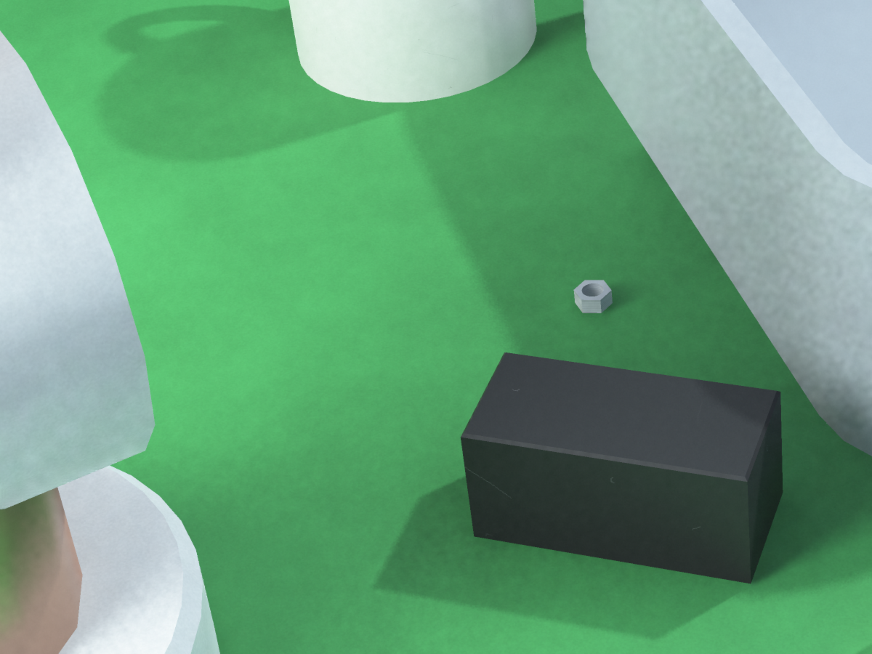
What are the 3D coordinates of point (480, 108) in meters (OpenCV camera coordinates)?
(0.015, -0.073, 0.763)

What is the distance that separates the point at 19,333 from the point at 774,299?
252 mm

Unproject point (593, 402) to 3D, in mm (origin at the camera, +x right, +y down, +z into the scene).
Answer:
(40, 19, 581)

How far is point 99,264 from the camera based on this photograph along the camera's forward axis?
461mm

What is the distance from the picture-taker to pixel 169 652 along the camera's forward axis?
1.740 ft

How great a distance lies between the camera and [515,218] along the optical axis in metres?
0.711

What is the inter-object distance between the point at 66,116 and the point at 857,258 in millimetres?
323

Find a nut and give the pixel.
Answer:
(593, 296)

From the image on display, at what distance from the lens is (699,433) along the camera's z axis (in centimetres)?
56.7

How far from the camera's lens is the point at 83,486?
22.79 inches

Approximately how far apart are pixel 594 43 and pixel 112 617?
0.305 meters

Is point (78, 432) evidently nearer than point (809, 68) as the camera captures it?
Yes

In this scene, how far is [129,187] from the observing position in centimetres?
74.9

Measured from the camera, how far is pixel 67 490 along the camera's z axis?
1.898 ft

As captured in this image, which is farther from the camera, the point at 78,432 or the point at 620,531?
the point at 620,531

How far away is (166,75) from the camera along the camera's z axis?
2.631 ft

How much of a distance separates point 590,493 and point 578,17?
0.898ft

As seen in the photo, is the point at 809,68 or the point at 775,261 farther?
the point at 809,68
